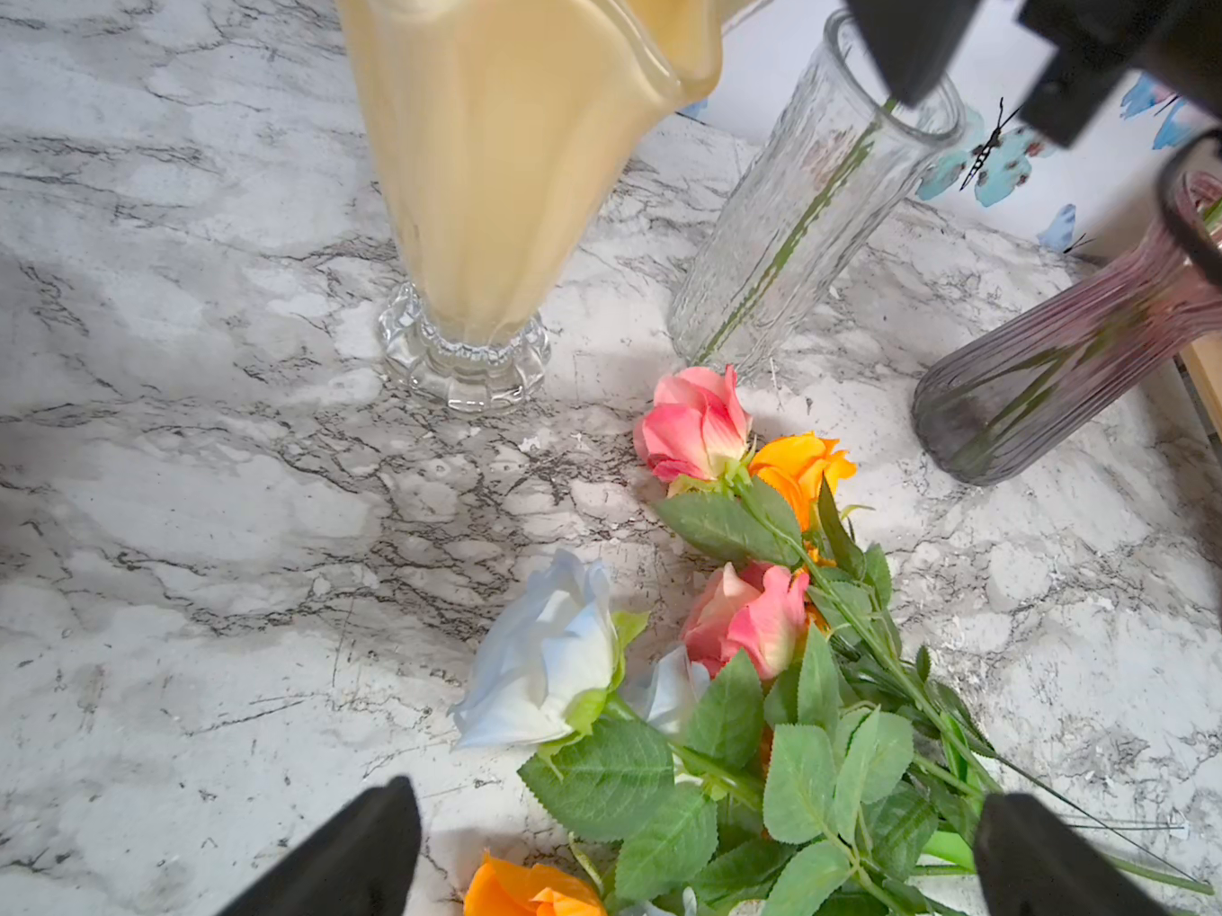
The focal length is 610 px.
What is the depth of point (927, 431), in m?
0.453
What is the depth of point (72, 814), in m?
0.217
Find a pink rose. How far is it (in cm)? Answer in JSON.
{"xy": [750, 609], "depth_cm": 27.0}
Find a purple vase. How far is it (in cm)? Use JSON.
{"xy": [1007, 395], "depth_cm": 40.8}
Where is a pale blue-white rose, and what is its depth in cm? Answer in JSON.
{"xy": [546, 654], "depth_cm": 20.5}
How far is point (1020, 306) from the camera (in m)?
0.620
